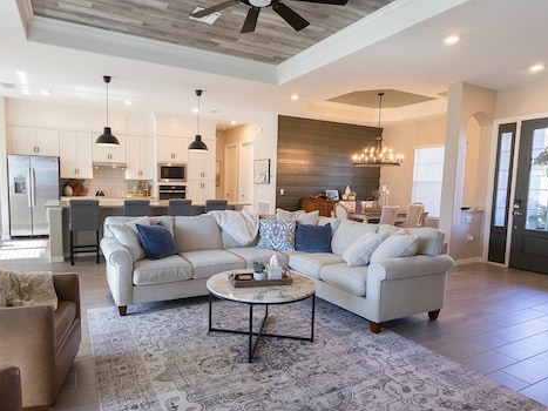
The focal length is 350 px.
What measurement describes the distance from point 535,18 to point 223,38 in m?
3.17

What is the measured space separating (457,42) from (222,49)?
2.79m

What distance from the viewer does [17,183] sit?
22.2 feet

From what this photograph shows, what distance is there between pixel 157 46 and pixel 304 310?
3.72m

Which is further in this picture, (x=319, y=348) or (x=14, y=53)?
(x=14, y=53)

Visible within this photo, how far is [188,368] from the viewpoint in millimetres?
2424

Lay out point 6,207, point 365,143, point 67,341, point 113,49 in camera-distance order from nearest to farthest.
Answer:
point 67,341, point 113,49, point 6,207, point 365,143

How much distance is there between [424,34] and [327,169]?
16.4ft

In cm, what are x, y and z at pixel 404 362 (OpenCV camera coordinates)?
(96, 117, 269)

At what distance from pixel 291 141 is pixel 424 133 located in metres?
3.02

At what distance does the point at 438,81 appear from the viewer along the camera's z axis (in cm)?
544

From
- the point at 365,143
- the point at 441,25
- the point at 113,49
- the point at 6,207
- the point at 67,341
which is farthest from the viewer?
the point at 365,143

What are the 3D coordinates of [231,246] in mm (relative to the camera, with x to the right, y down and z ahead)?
(-553, 520, 4456)

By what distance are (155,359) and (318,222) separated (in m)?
2.77

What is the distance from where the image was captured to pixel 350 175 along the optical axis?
9.00 meters

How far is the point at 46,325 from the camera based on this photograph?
1.80 metres

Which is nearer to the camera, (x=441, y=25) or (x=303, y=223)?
(x=441, y=25)

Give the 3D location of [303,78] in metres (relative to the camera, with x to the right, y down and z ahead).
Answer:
(0.40, -1.84, 5.15)

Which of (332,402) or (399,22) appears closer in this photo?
(332,402)

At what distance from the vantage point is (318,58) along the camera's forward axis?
4.68m

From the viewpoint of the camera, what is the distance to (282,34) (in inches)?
169

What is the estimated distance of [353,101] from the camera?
7805 millimetres

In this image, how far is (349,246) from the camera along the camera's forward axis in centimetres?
414
